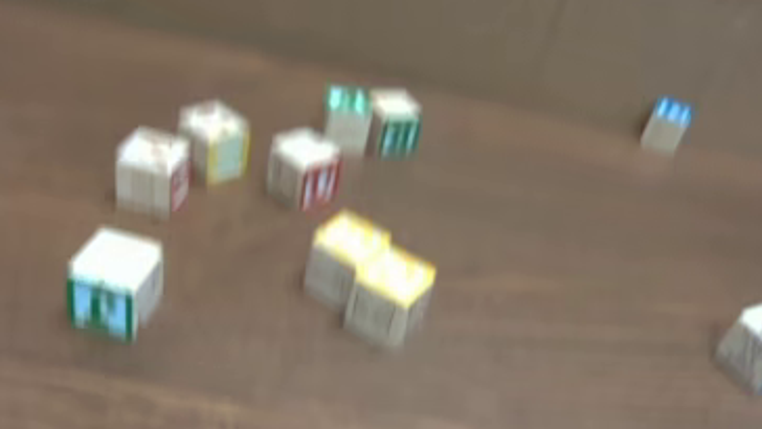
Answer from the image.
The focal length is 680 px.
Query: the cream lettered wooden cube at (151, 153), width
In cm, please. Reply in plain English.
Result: It measures about 3.6cm.
